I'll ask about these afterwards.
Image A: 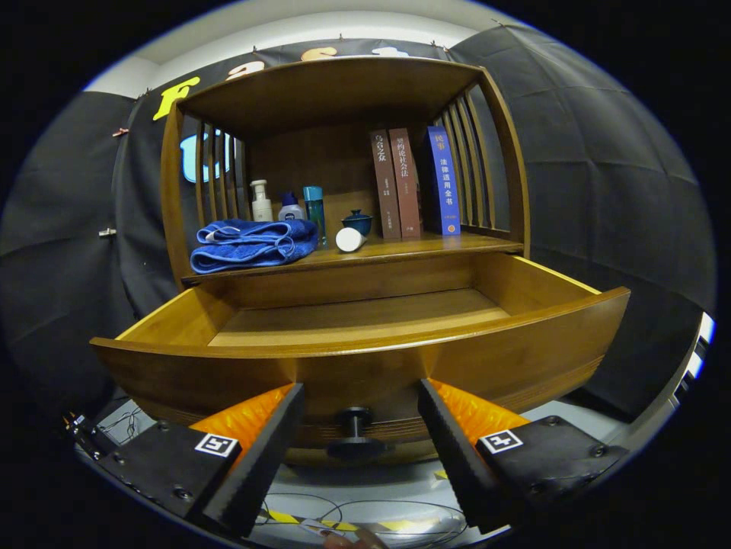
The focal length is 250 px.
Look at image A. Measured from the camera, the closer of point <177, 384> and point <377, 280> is point <177, 384>.
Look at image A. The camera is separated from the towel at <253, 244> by 0.324 m.
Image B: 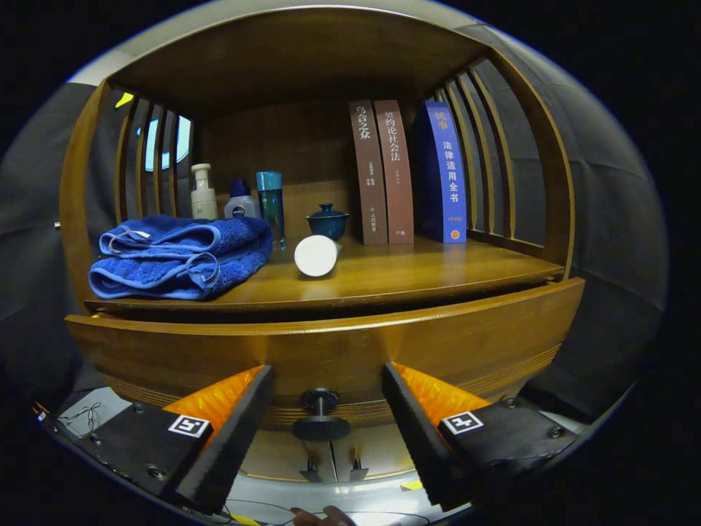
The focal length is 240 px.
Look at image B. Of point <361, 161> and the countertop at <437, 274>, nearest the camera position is the countertop at <437, 274>.
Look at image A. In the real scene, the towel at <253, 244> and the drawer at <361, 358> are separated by 0.271 m, point to point.
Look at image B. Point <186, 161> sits 0.378 m from the camera.
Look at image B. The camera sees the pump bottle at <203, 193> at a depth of 0.327 m.
